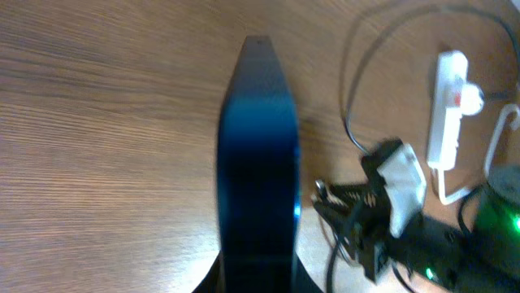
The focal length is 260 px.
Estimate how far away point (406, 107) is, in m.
0.44
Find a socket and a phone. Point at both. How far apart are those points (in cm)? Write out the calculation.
Socket: at (448, 107), depth ≈ 45.8 cm
Phone: at (258, 163), depth ≈ 5.3 cm
Gap across the image ≈ 33.9 cm
Depth gap = 45.8 - 5.3 = 40.5 cm
Straight-line distance = √(gap across the image² + depth gap²) = √(33.9² + 40.5²) = 52.8 cm
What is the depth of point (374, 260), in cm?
25.3
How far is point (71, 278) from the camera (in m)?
0.21
